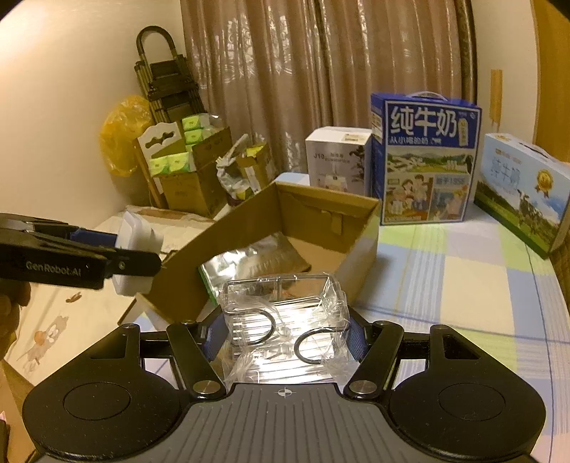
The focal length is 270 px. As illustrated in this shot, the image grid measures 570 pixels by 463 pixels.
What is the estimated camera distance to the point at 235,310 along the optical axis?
0.430 ft

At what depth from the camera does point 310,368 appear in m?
0.121

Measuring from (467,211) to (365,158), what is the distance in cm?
32.7

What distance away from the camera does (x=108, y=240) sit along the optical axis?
20.8cm

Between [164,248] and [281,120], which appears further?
[281,120]

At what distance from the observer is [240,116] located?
1.698 m

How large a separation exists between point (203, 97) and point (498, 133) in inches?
75.80

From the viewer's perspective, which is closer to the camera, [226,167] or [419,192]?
[419,192]

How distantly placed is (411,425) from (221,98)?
204.1 cm

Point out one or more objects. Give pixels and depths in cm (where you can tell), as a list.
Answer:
- clear plastic packet [285,313]
- silver foil bag [246,263]: 40.2 cm

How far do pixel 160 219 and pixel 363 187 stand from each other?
1131 mm

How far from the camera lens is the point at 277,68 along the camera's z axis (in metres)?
1.375

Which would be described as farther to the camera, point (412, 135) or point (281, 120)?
point (281, 120)

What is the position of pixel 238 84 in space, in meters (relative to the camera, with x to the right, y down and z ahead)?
(-0.323, -1.096, 1.551)

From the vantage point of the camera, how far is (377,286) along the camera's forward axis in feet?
1.422

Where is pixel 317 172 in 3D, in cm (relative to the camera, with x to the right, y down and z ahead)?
(7.1, -16.5, 58.0)

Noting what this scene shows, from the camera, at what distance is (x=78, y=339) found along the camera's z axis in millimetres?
684

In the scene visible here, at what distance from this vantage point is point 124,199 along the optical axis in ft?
4.985
